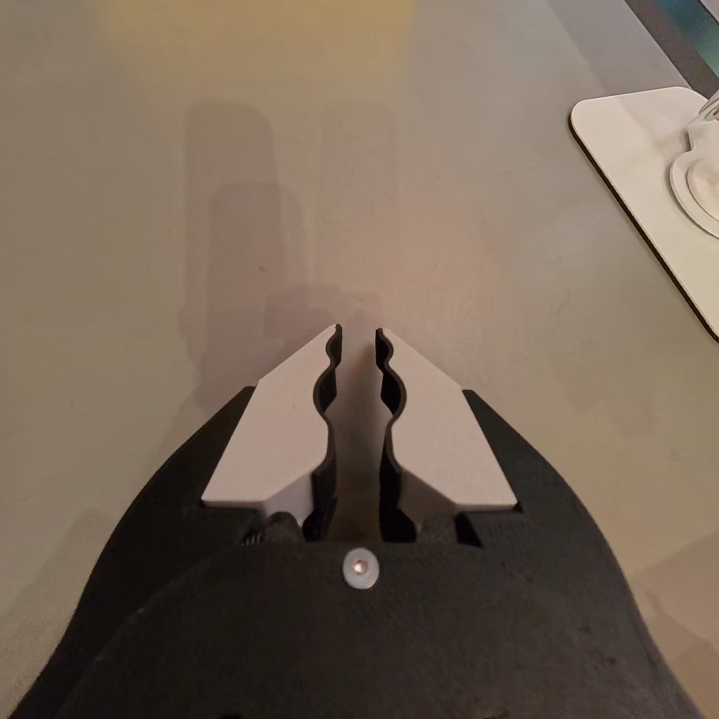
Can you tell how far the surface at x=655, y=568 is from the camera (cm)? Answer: approximately 15.1 cm
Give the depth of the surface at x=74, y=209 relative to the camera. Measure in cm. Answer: approximately 15.3 cm
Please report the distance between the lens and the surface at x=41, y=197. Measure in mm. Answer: approximately 151 mm
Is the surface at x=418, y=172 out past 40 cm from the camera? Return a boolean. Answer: false
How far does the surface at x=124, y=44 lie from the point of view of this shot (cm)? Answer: approximately 18.8 cm
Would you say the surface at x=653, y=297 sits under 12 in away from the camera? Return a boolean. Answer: true
